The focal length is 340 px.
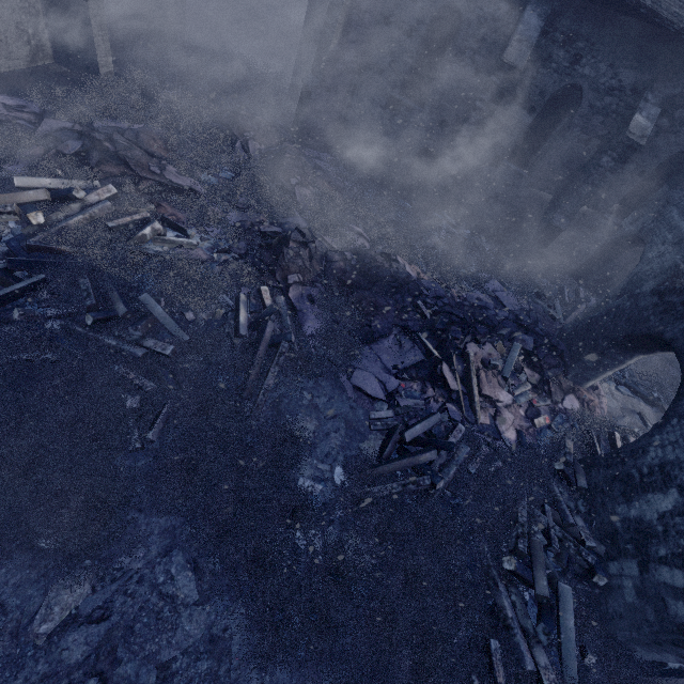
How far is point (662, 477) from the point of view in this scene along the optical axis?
620 cm

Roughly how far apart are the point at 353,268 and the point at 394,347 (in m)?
2.48

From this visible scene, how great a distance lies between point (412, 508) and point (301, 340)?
12.6 feet

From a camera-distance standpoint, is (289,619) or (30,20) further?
(30,20)

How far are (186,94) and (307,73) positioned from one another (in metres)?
5.02

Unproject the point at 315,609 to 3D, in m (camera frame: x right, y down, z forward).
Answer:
(-0.37, 3.73, 4.77)

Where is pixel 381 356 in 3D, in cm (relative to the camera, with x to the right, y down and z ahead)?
(90, 33, 790)

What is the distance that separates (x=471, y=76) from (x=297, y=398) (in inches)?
449

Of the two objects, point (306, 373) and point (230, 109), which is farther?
point (230, 109)

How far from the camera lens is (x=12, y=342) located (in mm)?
5270

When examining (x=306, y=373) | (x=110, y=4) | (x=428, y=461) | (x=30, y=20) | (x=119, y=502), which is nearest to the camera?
(x=119, y=502)

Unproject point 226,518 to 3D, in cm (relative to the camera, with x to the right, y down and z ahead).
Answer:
(-166, 254, 491)

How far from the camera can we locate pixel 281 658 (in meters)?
4.23

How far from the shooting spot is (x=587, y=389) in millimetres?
10281

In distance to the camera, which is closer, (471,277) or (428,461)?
(428,461)

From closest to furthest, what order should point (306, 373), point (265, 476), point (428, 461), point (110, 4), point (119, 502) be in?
point (119, 502) < point (265, 476) < point (428, 461) < point (306, 373) < point (110, 4)

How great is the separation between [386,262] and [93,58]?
424 inches

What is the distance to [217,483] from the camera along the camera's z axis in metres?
5.18

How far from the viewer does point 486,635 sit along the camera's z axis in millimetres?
5250

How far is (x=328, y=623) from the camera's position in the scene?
4.66m

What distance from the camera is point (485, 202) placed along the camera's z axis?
43.5ft

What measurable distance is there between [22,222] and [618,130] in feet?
51.3

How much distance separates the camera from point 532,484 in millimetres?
7102
